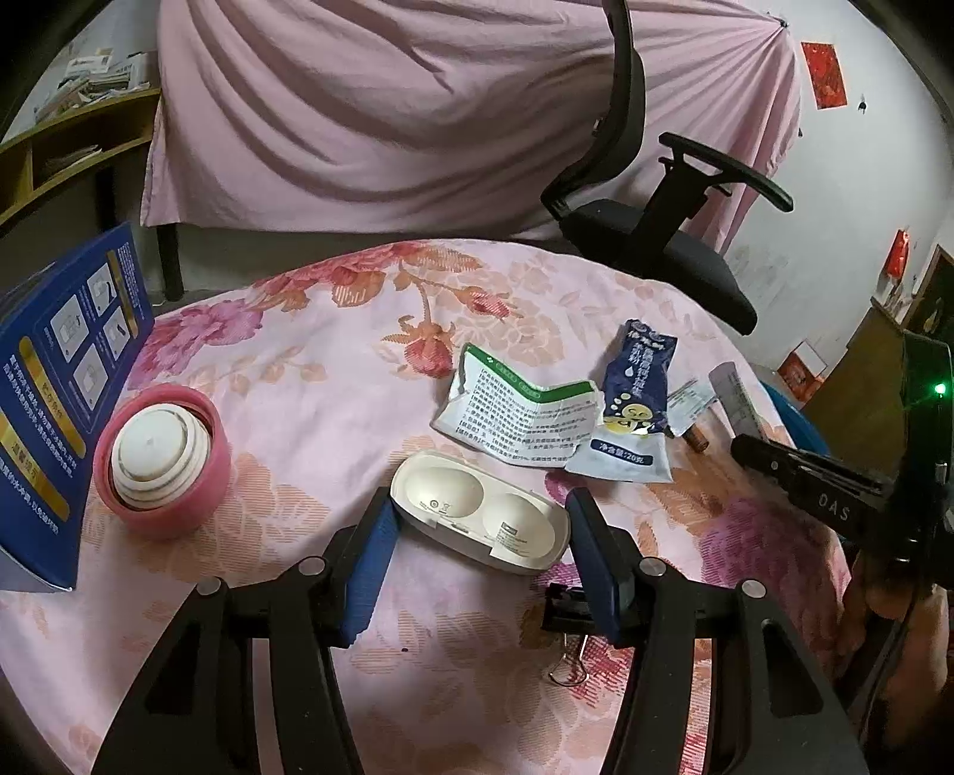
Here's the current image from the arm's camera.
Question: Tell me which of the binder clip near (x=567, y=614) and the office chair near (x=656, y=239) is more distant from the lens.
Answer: The office chair.

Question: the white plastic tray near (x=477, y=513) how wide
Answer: 27mm.

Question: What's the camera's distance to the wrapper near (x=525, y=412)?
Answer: 165mm.

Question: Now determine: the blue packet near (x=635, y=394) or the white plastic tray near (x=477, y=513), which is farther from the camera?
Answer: The blue packet.

